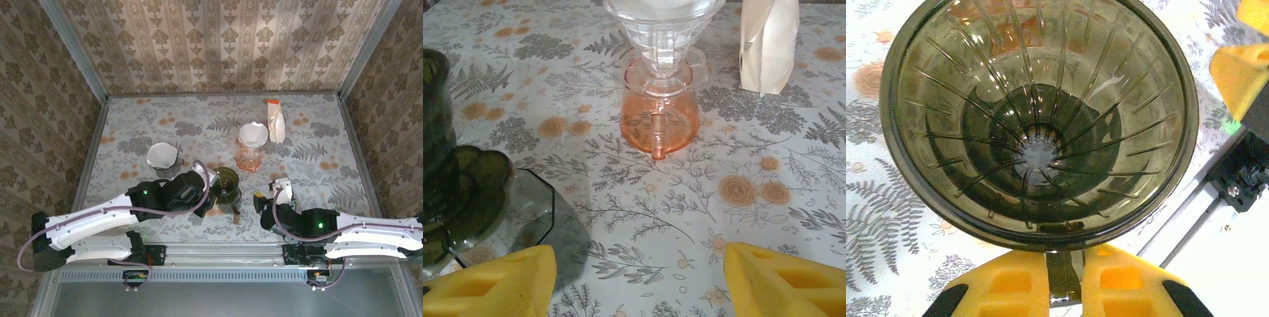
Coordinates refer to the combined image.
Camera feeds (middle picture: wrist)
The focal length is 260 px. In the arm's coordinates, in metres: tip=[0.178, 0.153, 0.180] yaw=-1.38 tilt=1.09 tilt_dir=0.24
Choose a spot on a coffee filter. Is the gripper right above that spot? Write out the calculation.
Coffee filter: at (767, 39)
Going straight down, the gripper lands at: (659, 311)
Offset right in the picture ≈ 0.162 m
Offset up in the picture ≈ 0.290 m
Picture right, in the arm's axes = (cos(yaw), sin(yaw)) = (cos(-1.38), sin(-1.38)) = (0.190, -0.982)
Picture up, in the arm's axes = (-sin(yaw), cos(yaw)) = (0.982, 0.190)
Move = offset right * picture right + offset up * picture up = 0.162 * (0.190, -0.982) + 0.290 * (0.982, 0.190) = (0.316, -0.104) m
Goal = tip + move = (0.178, 0.153) + (0.316, -0.104) = (0.494, 0.049) m
Length of the move = sqrt(0.316^2 + (-0.104)^2) = 0.333 m
Lined up (within 0.02 m)? 0.333 >= 0.02, so no
